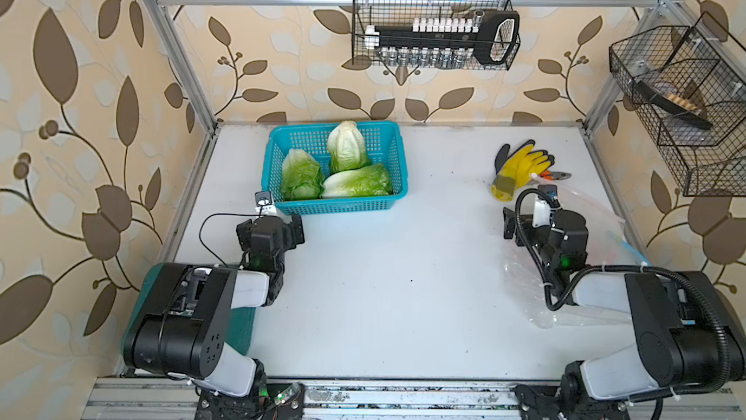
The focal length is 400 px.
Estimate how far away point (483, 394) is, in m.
0.767
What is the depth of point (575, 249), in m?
0.722
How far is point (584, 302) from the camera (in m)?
0.651
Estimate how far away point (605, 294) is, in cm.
59.5
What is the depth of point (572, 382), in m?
0.666
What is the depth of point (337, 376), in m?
0.797
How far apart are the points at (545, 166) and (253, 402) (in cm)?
88.1
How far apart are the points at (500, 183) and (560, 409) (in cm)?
51.8
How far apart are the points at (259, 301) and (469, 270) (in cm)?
47.5
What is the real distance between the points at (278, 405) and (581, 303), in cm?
56.9
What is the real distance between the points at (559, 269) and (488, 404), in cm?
29.3
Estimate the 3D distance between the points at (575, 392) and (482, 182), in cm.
54.3
